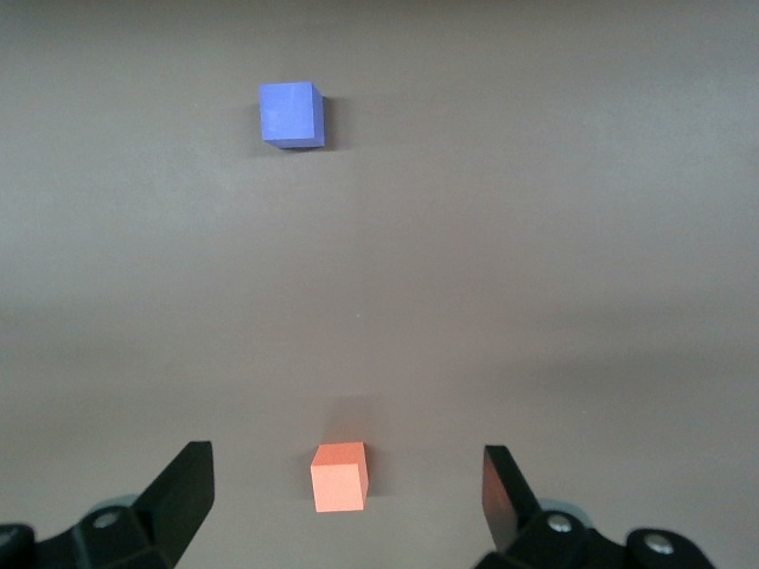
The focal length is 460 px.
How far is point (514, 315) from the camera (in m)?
0.584
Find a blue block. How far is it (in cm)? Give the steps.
Location: (291, 106)
Edges: (290, 83), (293, 147)
Apparent size = √((293 - 290)² + (147 - 83)²) = 64 px
Real size ≈ 6.9 cm
Depth = focal length × real size / apparent size = 460 × 6.9 / 64 = 49.6 cm
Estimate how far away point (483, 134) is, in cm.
55.3
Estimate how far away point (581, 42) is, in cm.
53.1
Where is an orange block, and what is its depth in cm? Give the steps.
Location: (338, 467)
Edges: (337, 443), (342, 509)
Apparent size = √((342 - 337)² + (509 - 443)²) = 66 px
Real size ≈ 8.1 cm
Depth = focal length × real size / apparent size = 460 × 8.1 / 66 = 56.5 cm
